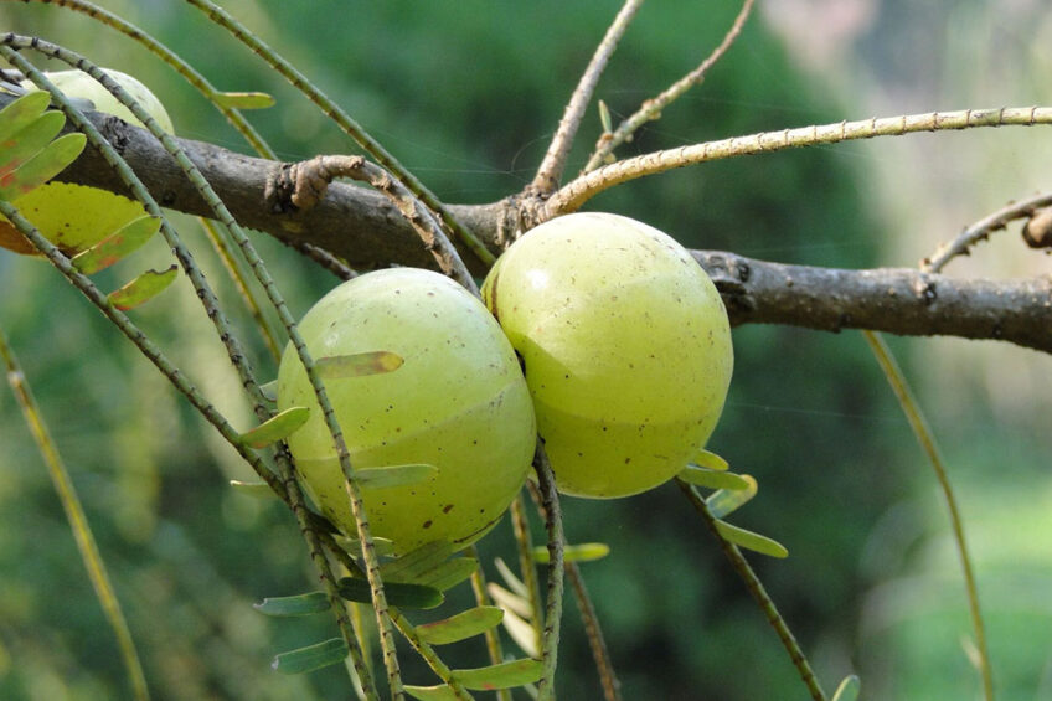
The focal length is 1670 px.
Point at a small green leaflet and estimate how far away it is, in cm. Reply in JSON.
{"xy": [391, 593], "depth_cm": 17.0}
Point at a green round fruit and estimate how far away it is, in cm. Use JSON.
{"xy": [414, 407], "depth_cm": 16.8}
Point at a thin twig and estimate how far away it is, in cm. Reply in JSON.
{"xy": [758, 593], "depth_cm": 19.3}
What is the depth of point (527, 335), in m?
0.18
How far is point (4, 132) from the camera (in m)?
0.17
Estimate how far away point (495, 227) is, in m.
0.22
